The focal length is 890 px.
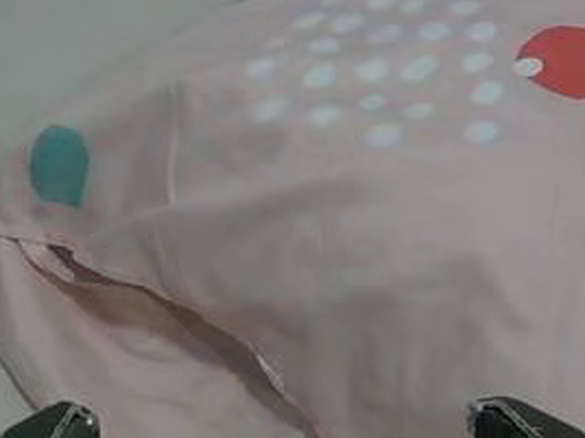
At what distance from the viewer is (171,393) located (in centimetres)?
42.3

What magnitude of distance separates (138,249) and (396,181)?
0.135 meters

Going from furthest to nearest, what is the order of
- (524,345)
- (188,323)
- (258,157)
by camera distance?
1. (188,323)
2. (258,157)
3. (524,345)

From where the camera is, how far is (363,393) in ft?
1.159

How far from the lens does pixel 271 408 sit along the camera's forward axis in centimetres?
40.7

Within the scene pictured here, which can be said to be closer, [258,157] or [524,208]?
[524,208]

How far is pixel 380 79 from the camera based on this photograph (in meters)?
0.398

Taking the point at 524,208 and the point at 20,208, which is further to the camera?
the point at 20,208

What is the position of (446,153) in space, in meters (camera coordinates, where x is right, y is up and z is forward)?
(0.060, 0.025, 0.363)

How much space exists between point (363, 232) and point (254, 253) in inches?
2.08

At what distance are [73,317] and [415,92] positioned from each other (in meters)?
0.205

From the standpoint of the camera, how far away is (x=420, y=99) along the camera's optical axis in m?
0.385

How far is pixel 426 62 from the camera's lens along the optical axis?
40.0 centimetres

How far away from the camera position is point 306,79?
406 mm

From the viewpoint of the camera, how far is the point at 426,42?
0.410 metres

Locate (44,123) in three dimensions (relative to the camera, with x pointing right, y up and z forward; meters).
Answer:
(-0.131, 0.050, 0.470)

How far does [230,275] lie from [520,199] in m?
0.126

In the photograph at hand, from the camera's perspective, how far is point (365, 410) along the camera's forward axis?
1.164 feet

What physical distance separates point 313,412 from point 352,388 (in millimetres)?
29

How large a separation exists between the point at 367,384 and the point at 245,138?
0.123m

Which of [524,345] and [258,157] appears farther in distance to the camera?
[258,157]

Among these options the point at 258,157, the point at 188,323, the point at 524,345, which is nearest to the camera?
the point at 524,345

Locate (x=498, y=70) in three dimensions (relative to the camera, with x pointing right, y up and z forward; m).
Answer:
(0.086, 0.061, 0.391)
